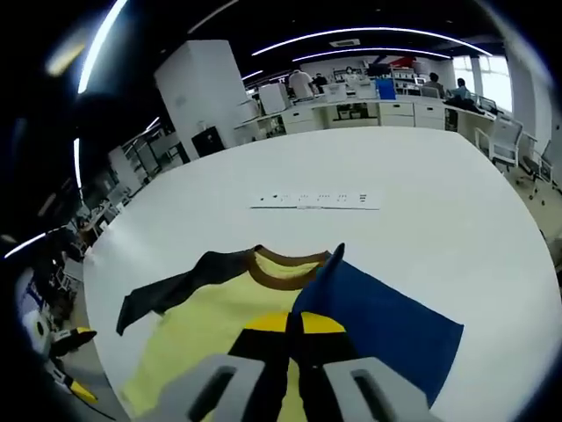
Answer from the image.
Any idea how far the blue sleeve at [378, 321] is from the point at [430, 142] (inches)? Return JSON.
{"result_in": 25.7}
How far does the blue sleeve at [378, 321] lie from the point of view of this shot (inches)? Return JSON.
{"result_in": 6.8}
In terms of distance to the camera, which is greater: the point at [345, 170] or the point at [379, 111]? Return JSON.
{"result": "point at [379, 111]"}
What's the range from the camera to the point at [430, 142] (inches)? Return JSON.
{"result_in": 18.8}
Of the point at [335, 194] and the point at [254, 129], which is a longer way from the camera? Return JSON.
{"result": "point at [254, 129]"}
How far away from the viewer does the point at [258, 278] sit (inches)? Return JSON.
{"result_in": 10.5}
